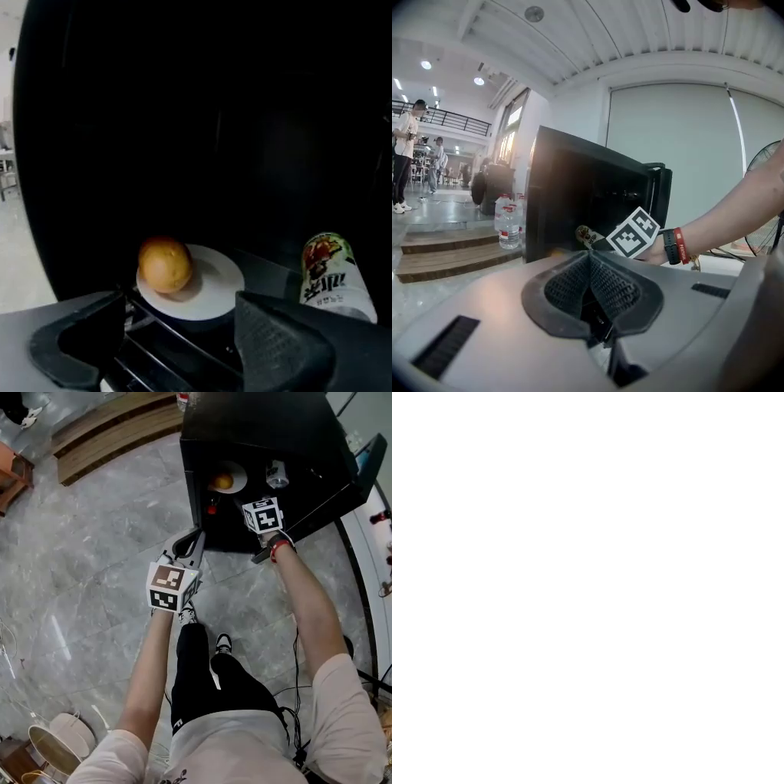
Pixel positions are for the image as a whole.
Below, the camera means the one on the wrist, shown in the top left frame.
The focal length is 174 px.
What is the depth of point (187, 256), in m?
0.204
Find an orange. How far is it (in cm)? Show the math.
Pixel: (164, 264)
Opposite edges: (165, 236), (165, 295)
Size in the image = 295 − 236 = 59 px
True size ≈ 7.0 cm
Depth = focal length × true size ÷ size in the image = 174 × 7.0 ÷ 59 = 20.6 cm
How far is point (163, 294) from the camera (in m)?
0.206
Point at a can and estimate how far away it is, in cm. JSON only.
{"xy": [334, 274], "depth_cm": 14.7}
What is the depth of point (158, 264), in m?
0.190
